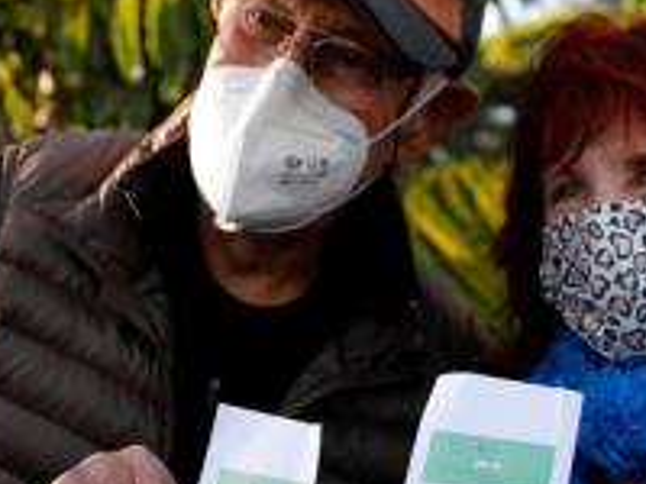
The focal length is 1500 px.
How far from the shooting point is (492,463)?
1362 millimetres

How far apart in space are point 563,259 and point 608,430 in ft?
0.67

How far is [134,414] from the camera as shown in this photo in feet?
5.77

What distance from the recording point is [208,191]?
1822mm

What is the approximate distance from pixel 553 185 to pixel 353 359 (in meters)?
0.33

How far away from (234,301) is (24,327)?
0.27m

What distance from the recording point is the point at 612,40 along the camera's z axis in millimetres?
1866

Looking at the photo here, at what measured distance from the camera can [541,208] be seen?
6.21 ft

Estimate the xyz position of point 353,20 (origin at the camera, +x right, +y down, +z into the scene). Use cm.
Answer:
(4, -27, 184)

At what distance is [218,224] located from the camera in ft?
6.11

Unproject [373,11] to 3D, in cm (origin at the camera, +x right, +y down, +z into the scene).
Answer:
(6, -27, 176)

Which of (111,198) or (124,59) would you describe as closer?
(111,198)

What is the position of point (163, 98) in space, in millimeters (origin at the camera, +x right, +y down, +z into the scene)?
(-655, -590, 6117)

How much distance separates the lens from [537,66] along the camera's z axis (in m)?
1.92

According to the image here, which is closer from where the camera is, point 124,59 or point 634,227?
point 634,227

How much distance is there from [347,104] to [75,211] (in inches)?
14.2

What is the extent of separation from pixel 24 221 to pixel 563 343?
2.27ft

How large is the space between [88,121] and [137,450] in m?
5.40

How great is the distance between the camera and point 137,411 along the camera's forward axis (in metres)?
1.76

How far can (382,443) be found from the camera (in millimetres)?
1788
